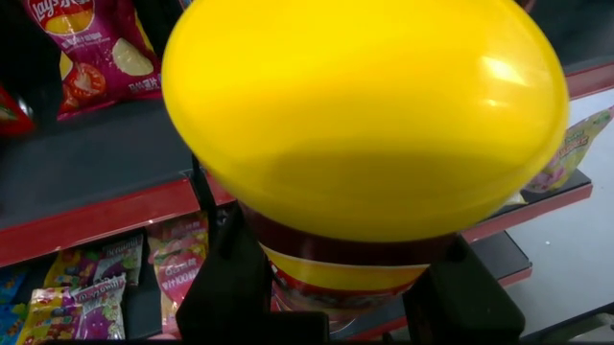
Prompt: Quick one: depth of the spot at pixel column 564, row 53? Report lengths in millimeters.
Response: Looks like 410 mm.

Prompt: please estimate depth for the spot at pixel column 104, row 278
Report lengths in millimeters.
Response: The spot at pixel column 104, row 278 sits about 677 mm away.

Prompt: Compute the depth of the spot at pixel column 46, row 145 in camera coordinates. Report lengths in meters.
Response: I'd estimate 0.402 m.

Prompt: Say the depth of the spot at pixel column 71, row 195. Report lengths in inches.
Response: 13.0 in from the camera.

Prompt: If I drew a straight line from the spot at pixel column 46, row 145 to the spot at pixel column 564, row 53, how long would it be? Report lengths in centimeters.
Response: Looks like 69.2 cm.

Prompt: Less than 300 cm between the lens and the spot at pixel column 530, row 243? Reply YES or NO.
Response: YES

